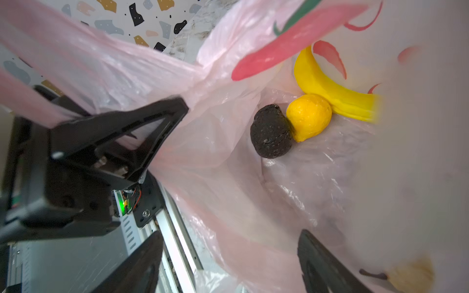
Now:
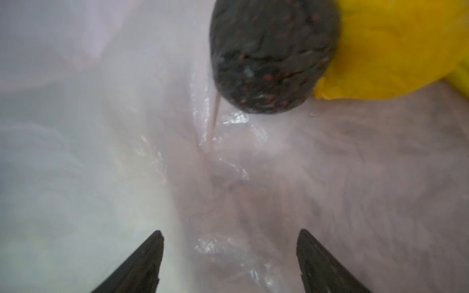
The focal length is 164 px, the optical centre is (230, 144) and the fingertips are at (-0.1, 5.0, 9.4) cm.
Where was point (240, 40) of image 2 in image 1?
[262, 140]
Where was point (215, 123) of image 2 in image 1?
[262, 167]
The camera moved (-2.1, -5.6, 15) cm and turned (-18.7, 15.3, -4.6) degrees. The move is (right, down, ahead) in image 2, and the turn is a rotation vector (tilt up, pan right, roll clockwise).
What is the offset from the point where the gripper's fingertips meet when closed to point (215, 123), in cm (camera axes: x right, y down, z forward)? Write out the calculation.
Same point in image 1: (262, 167)
Lens distortion: small, but non-square pixels can throw off triangulation
Depth by eye ≈ 11.5 cm
Right of the camera = (x − centre x) × depth ÷ focal length = (215 − 230) × 11.5 ÷ 164 = -1.1 cm
Down from the camera = (y − centre y) × depth ÷ focal length = (123 − 144) × 11.5 ÷ 164 = -1.5 cm
Offset = (right, down, depth) − fingertips = (-1.1, -1.5, 11.5) − (-0.1, 5.0, 9.4) = (-1.0, -6.5, 2.1) cm
Between the fingers? no
